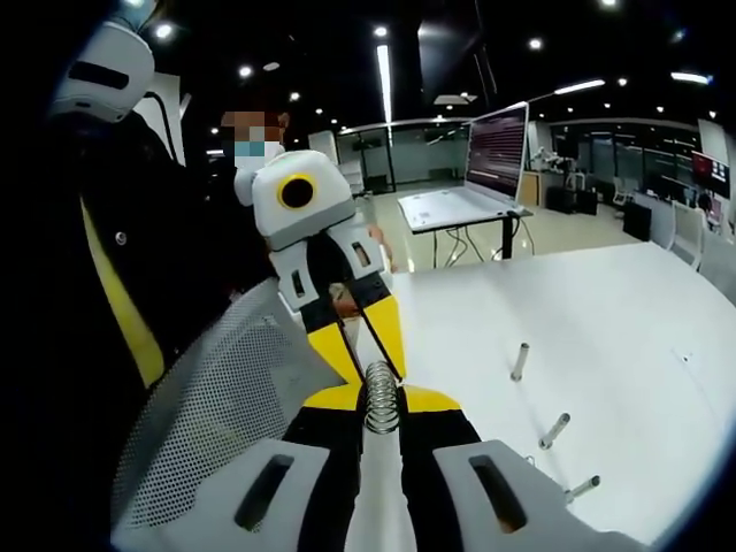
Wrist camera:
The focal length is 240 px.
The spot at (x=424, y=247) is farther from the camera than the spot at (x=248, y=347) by 102.2 inches.
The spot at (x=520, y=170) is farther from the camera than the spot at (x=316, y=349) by 10.7 inches.
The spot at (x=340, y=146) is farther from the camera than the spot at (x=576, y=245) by 116.9 inches.
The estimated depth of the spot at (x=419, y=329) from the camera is 15.9 inches.
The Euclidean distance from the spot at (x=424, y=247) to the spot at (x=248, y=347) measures 107.4 inches.
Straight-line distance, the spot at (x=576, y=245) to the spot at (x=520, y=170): 110.4 inches.
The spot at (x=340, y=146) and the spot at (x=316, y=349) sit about 238.5 inches from each other.
